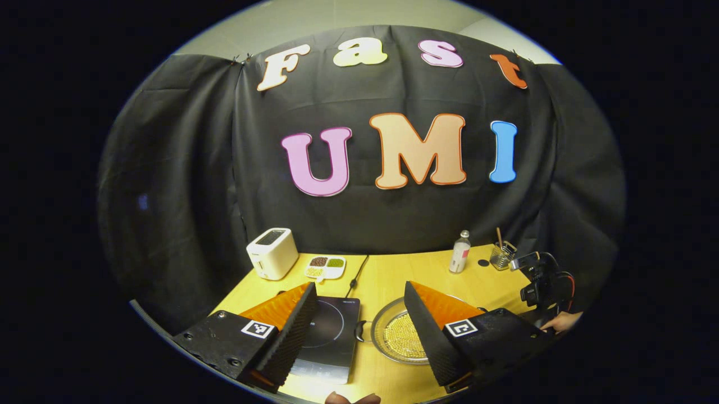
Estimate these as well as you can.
camera-to-white toaster near column 272, row 253 distance	550 mm
camera depth of the spot at pixel column 409, row 132	550 mm
closer one (the spot at pixel column 424, row 118, the spot at pixel column 318, row 156)	The spot at pixel column 424, row 118
